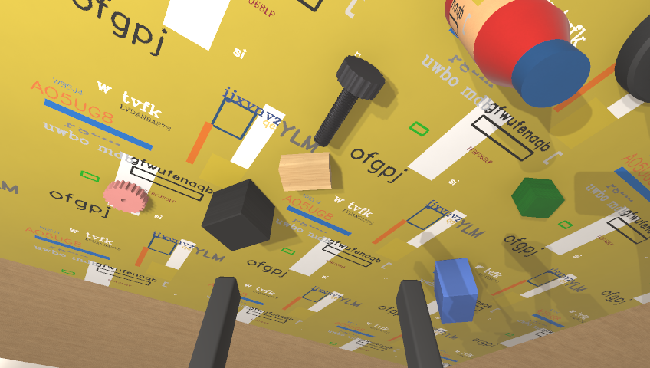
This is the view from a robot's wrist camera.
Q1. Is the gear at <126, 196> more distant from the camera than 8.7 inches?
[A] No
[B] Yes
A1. B

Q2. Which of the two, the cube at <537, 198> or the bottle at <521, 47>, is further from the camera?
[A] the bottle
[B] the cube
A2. B

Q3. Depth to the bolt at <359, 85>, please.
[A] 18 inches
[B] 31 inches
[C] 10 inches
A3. C

